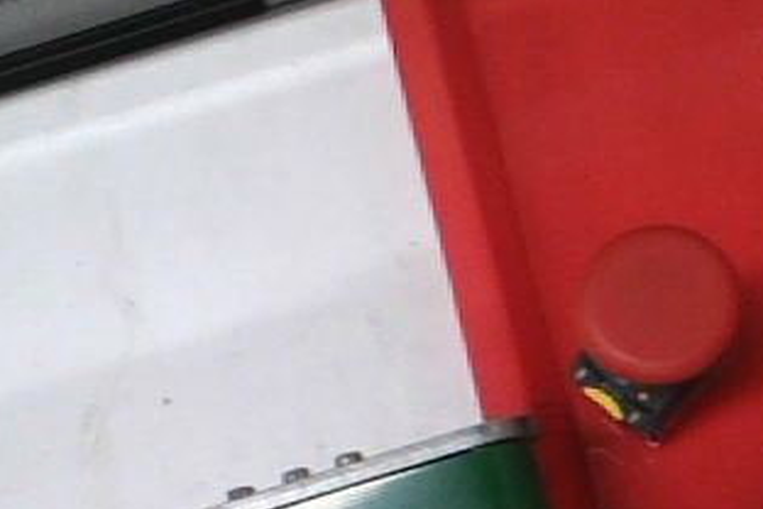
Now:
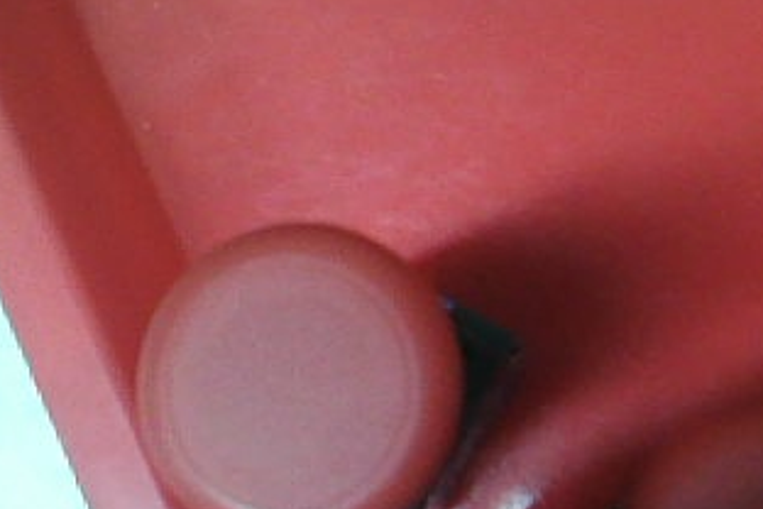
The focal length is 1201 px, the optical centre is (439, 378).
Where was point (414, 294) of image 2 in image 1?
[725, 266]
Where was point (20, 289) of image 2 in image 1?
[458, 260]
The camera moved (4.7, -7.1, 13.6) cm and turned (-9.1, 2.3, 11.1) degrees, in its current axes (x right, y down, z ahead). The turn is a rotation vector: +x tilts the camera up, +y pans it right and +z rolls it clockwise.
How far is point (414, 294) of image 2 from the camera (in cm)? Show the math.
Match in image 1: (725, 266)
Lens distortion: small
Corrected for the turn = (725, 266) rotated by (9.1, -2.3, -11.1) degrees = (637, 22)
Parallax in y = 22 - 294 = -272 px
Pixels from centre = 22 - 378 = -356 px
Depth = (focal length · move down - pixels from centre · move ahead) / parallax = (1201 · (-7.1) - (-356) · 13.6) / (-272) = (-8527.1 - (-4841.6)) / (-272) = -3685.5 / (-272) = 13.5 cm
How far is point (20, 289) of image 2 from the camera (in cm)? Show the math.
Match in image 1: (458, 260)
Lens distortion: small
Corrected for the turn = (458, 260) rotated by (9.1, -2.3, -11.1) degrees = (367, 67)
Parallax in x = 367 - 20 = 347 px
Pixels from centre = 367 - 439 = -72 px
Depth = (focal length · move right - pixels from centre · move ahead) / parallax = (1201 · 4.7 - (-72) · 13.6) / 347 = (5644.7 - (-979.2)) / 347 = 6623.9 / 347 = 19.1 cm
